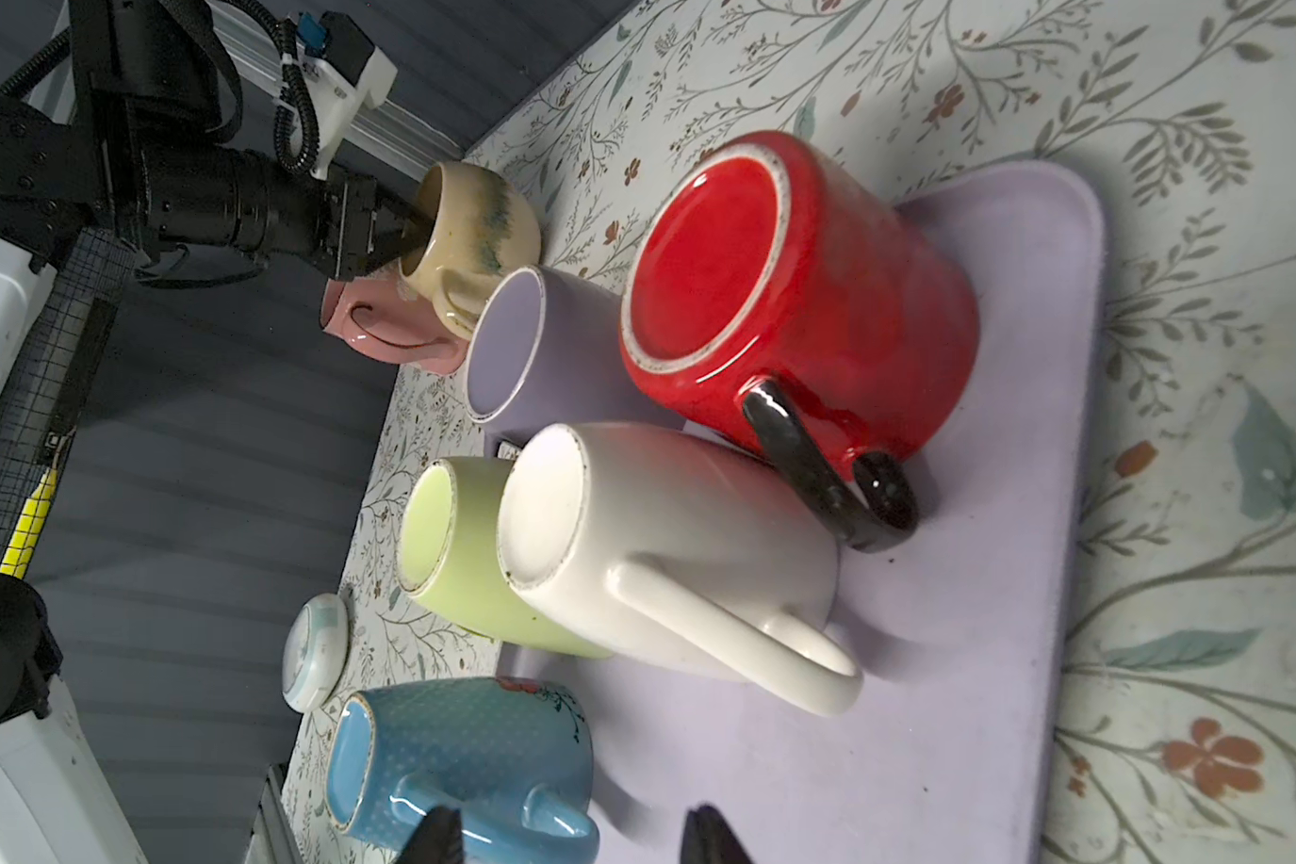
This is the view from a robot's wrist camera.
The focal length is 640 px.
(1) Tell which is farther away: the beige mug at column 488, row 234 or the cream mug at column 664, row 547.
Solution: The beige mug.
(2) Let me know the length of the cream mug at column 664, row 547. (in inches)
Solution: About 4.7 in.
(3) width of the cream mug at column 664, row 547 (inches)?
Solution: About 2.8 in.
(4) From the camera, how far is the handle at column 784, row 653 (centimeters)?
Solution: About 17.7 cm.
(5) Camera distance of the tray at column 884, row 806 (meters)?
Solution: About 0.192 m.
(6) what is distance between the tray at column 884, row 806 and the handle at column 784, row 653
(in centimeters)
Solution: About 6.1 cm.
